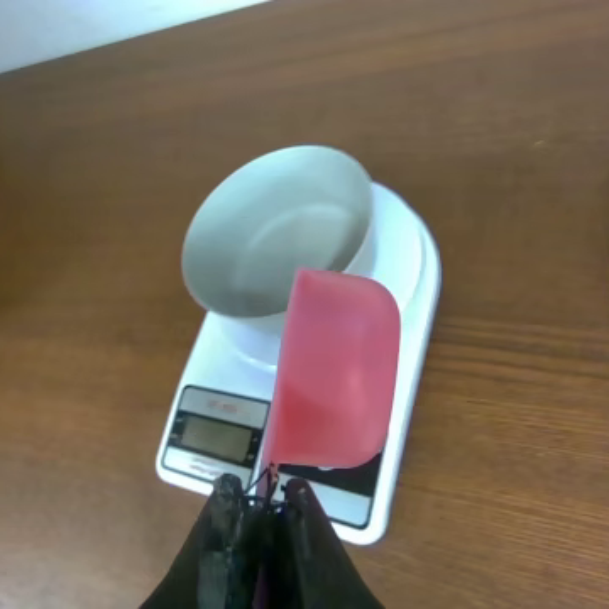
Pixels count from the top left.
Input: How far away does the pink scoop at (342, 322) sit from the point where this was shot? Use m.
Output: Looks like 0.110 meters.
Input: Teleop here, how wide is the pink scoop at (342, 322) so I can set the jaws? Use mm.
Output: 24 millimeters wide.
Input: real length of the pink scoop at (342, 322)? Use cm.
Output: 3.9 centimeters.
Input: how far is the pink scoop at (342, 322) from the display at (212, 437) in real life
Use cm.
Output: The distance is about 25.3 centimeters.
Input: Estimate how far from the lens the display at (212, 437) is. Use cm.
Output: Roughly 34.4 centimeters from the viewpoint.
